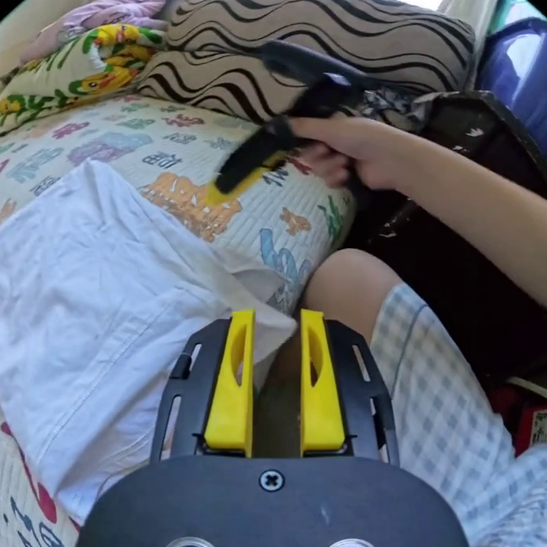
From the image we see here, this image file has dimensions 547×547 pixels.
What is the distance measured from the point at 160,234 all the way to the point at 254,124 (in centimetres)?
50.1

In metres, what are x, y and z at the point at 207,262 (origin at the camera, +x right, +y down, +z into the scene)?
(-0.066, -0.012, 0.220)

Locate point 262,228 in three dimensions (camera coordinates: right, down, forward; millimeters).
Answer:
(-15, -60, 293)

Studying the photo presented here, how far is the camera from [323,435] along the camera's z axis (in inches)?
2.16

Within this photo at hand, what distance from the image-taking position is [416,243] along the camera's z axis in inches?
12.06

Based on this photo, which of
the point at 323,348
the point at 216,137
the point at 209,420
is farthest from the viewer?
the point at 216,137

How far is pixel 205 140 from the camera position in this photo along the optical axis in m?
0.419

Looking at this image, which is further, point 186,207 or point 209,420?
point 186,207

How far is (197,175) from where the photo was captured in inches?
12.78

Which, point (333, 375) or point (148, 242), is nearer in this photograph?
point (333, 375)

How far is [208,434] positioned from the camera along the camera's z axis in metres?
0.055

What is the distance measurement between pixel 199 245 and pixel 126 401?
16.6 cm

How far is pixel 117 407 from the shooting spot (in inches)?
4.90

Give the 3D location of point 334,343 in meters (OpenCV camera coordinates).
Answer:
(0.027, 0.030, 0.091)

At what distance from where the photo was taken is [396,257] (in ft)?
1.083

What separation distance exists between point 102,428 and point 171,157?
15.71 inches

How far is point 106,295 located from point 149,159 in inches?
10.89

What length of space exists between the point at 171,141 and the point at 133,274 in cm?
34.3

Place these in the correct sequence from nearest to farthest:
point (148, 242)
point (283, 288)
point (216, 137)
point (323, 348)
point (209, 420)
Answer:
point (209, 420) → point (323, 348) → point (148, 242) → point (283, 288) → point (216, 137)

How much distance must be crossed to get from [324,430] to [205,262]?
0.635 ft

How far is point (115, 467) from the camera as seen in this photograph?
99 millimetres

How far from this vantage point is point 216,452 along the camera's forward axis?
5.3 centimetres

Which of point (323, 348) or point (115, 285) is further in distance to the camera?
point (115, 285)
